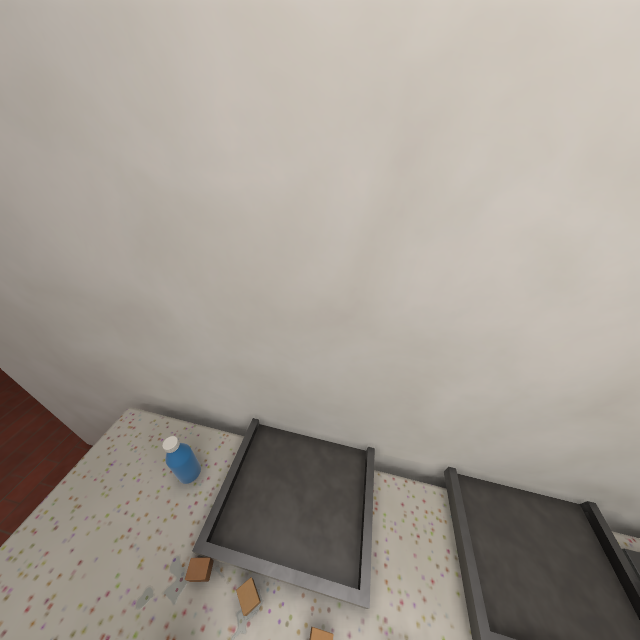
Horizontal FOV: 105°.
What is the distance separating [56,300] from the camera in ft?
2.430

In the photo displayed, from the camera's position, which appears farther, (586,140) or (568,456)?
(568,456)

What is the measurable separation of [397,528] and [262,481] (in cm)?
44.6

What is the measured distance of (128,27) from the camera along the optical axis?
33.1 centimetres

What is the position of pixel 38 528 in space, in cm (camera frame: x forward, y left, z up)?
(68.6, 79.3, -58.7)

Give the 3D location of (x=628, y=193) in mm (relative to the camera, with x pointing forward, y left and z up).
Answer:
(328, -416, 170)

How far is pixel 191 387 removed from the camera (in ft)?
2.933

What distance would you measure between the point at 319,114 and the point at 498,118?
233 millimetres

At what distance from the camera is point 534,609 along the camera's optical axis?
0.634 meters

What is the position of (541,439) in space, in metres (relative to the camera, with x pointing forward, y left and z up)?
(0.669, -0.608, -0.328)

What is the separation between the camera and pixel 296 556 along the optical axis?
0.676 meters

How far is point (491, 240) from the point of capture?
0.397 meters

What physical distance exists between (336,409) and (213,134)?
741mm

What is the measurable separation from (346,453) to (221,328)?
0.640m

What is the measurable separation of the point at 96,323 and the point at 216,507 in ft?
2.219

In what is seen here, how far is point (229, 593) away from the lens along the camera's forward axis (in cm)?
62.1

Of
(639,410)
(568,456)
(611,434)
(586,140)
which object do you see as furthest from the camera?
(568,456)

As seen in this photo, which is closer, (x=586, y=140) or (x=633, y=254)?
(x=586, y=140)

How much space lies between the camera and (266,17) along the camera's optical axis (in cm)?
29.9

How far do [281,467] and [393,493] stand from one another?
15.30 inches

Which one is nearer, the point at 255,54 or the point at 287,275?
the point at 255,54

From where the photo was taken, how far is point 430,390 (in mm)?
642

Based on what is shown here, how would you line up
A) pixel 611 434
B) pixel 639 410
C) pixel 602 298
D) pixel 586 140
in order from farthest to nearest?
pixel 611 434 → pixel 639 410 → pixel 602 298 → pixel 586 140
